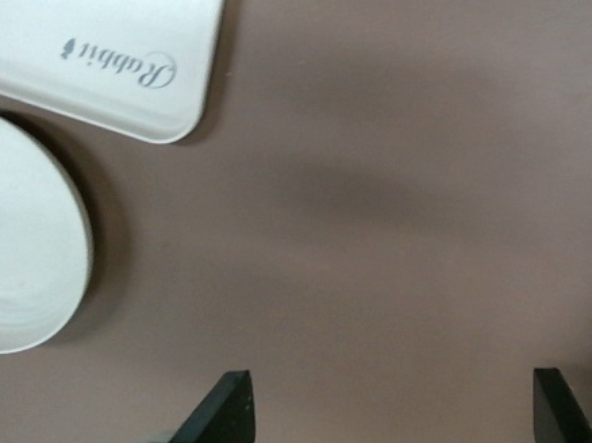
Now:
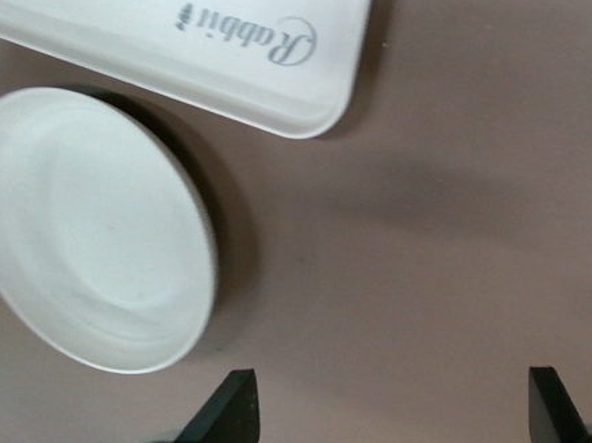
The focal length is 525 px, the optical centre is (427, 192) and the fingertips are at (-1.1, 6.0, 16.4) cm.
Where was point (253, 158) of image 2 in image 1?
[123, 160]
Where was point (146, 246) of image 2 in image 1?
[27, 241]
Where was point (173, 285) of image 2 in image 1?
[51, 274]
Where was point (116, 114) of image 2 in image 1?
[8, 126]
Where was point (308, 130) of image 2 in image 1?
[168, 137]
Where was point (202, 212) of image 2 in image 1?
[80, 208]
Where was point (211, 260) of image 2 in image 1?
[86, 250]
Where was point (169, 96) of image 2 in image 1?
[53, 110]
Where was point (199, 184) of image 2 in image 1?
[79, 184]
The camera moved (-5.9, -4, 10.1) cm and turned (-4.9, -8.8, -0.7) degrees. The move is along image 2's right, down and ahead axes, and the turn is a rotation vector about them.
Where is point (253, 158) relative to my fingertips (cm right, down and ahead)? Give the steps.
Match in image 1: (123, 160)
Lens distortion: small
Without the rotation = (123, 160) rotated by (4.9, 8.8, 0.7) degrees = (221, 115)
Shift in y = 115 − 158 = -43 px
Pixels from centre = 115 − 192 = -77 px
Depth = (focal length × move down − pixels from centre × move ahead) / shift = (525 × (-4) − (-77) × 10.1) / (-43) = (-2100 − (-777.7)) / (-43) = -1322.3 / (-43) = 30.8 cm
Right of the camera = (x − centre x) × depth / focal length = (253 − 427) × 30.8 / 525 = -10.2 cm
Down from the camera = (y − centre y) × depth / focal length = (158 − 192) × 30.8 / 525 = -2.0 cm
From the fingertips = (right, down, depth) − fingertips = (-10.2, -2.0, 30.8) − (-1.1, 6.0, 16.4) = (-9.1, -8.0, 14.4) cm
Is that point where the fingertips would close? no
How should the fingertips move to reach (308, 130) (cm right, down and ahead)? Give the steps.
Match in image 1: (168, 137)
Lens distortion: small
Without the rotation = (168, 137) rotated by (4.9, 8.8, 0.7) degrees = (260, 93)
Shift in x = 260 − 308 = -48 px
Pixels from centre = 260 − 427 = -167 px
Depth = (focal length × move right − pixels from centre × move ahead) / shift = (525 × (-5.9) − (-167) × 10.1) / (-48) = (-3097.5 − (-1686.7)) / (-48) = -1410.8 / (-48) = 29.4 cm
Right of the camera = (x − centre x) × depth / focal length = (308 − 427) × 29.4 / 525 = -6.7 cm
Down from the camera = (y − centre y) × depth / focal length = (130 − 192) × 29.4 / 525 = -3.5 cm
From the fingertips = (right, down, depth) − fingertips = (-6.7, -3.5, 29.4) − (-1.1, 6.0, 16.4) = (-5.6, -9.5, 13.0) cm
Is that point where the fingertips would close? no
